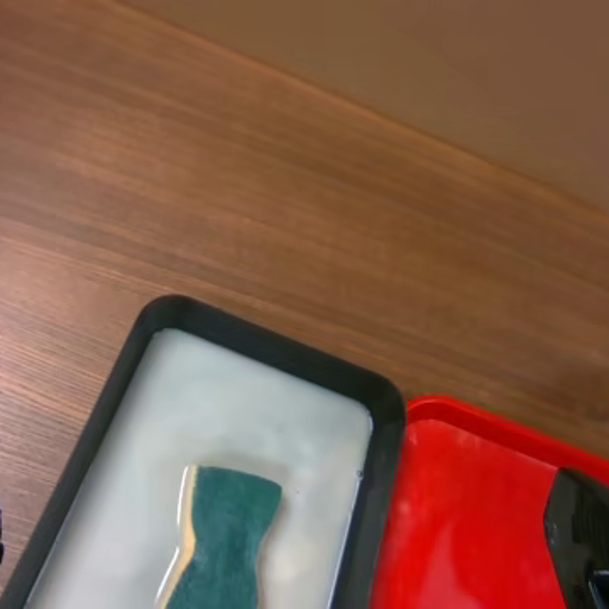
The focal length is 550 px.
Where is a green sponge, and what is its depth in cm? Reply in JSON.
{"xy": [229, 498], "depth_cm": 32.5}
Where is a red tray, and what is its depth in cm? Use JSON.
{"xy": [466, 559], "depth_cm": 36.9}
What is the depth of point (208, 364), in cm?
38.5
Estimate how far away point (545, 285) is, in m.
0.494
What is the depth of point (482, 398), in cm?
42.9
